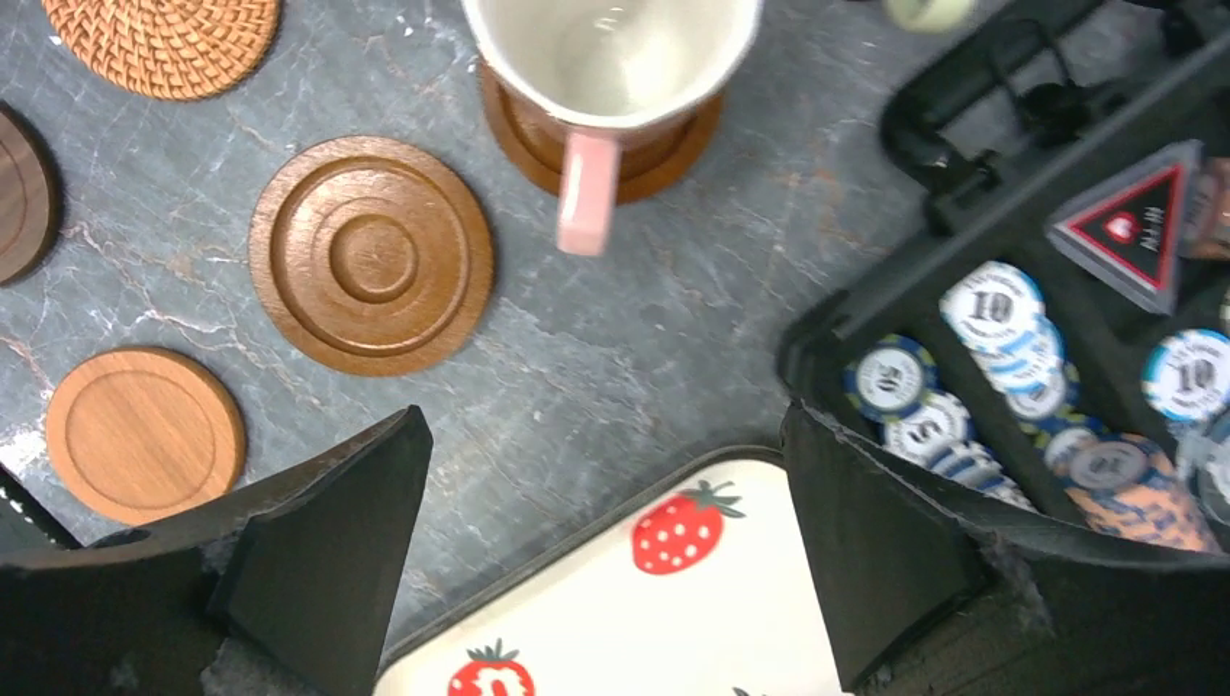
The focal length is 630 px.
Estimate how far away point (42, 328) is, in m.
0.294
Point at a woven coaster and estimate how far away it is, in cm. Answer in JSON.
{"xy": [177, 50], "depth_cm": 27.0}
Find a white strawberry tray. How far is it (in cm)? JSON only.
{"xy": [663, 609], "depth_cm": 33.1}
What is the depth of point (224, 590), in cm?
7.1
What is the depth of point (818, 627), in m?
0.337
